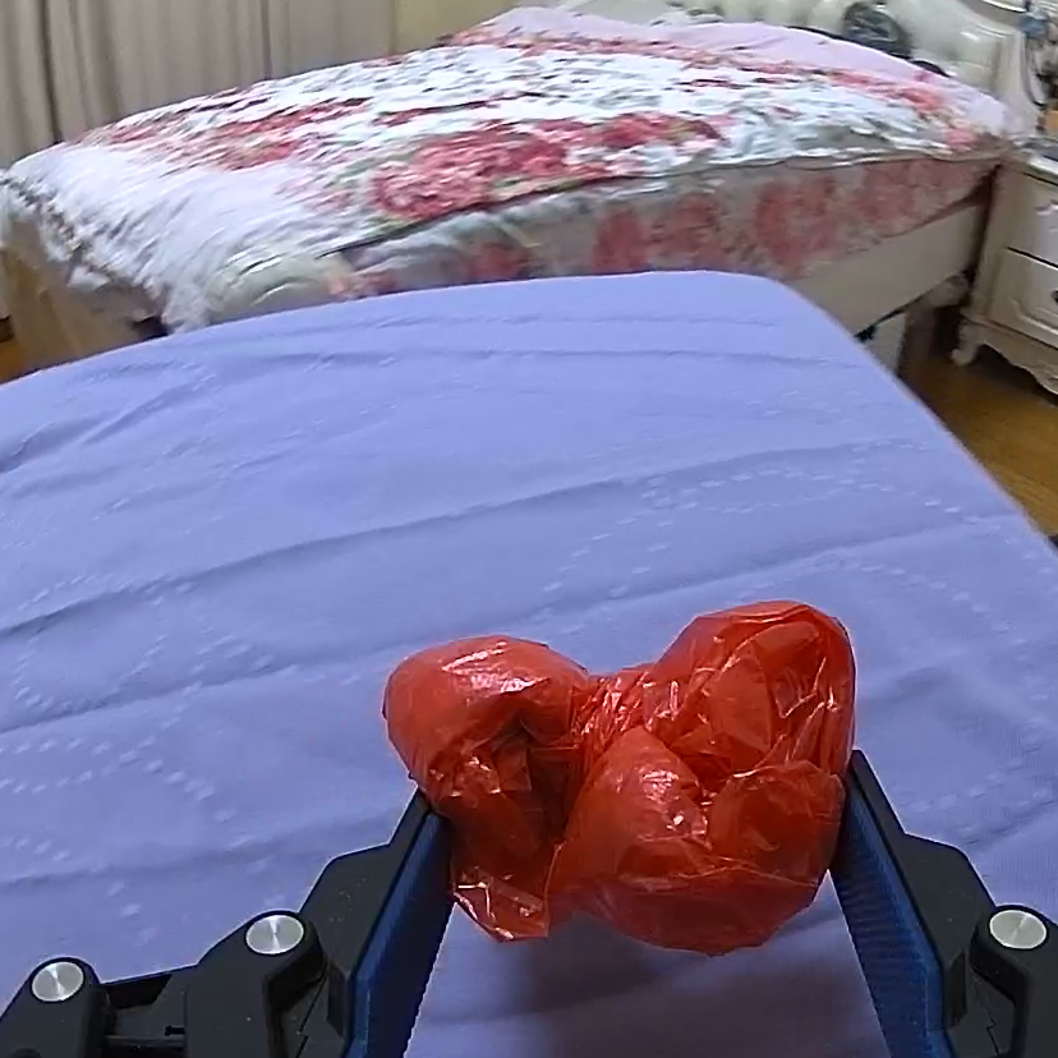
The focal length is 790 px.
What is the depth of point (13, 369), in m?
1.76
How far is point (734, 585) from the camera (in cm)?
23.2
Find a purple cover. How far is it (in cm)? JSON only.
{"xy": [32, 675], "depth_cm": 19.0}
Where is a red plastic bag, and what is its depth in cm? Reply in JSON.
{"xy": [671, 796], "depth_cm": 9.2}
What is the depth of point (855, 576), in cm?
23.6
